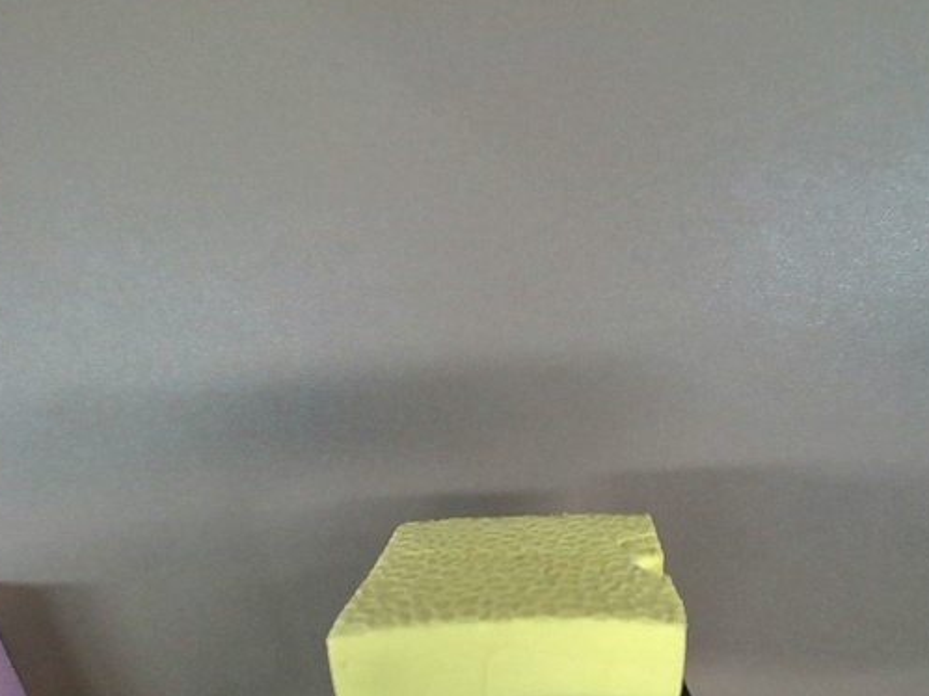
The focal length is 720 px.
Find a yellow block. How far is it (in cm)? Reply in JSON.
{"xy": [507, 650], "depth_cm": 11.4}
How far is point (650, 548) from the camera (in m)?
0.146
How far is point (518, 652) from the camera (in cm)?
11.4
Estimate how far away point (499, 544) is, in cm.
15.0
